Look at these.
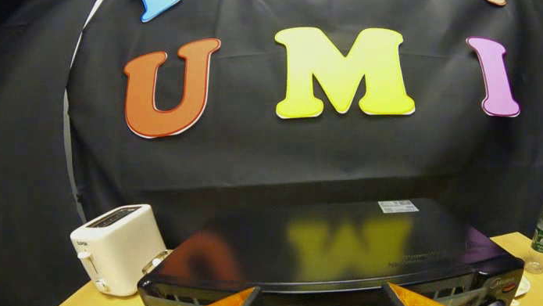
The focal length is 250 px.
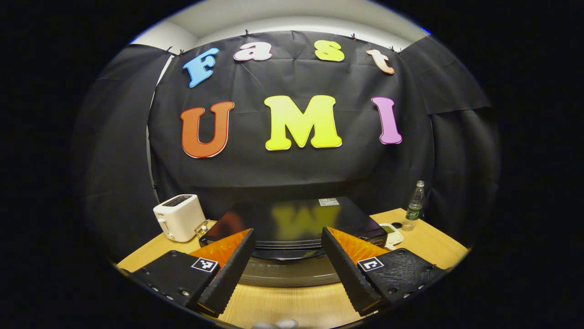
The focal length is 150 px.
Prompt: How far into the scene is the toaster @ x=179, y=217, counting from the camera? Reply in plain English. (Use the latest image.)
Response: Measured from the camera, the toaster @ x=179, y=217 is 0.341 meters away.

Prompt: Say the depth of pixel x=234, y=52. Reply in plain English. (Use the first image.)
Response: Pixel x=234, y=52 sits 0.559 meters from the camera.

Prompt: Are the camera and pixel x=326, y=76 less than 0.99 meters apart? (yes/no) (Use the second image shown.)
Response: yes

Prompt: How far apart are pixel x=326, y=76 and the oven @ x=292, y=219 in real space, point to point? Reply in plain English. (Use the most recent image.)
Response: Measured point to point, pixel x=326, y=76 and the oven @ x=292, y=219 are 0.708 meters apart.

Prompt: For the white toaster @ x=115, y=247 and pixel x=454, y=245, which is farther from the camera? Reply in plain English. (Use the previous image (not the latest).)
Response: Between pixel x=454, y=245 and the white toaster @ x=115, y=247, the one that lies farther from the camera is the white toaster @ x=115, y=247.

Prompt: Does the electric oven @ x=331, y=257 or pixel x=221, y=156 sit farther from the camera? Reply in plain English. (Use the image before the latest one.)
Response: Given the electric oven @ x=331, y=257 and pixel x=221, y=156, the farther one from the lens is pixel x=221, y=156.

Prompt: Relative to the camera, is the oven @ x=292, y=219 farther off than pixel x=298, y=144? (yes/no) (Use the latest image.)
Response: no

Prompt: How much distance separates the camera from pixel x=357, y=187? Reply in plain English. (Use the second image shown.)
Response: The image puts pixel x=357, y=187 at a depth of 0.593 meters.

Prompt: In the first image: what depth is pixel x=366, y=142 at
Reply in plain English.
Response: Measured from the camera, pixel x=366, y=142 is 0.507 meters away.

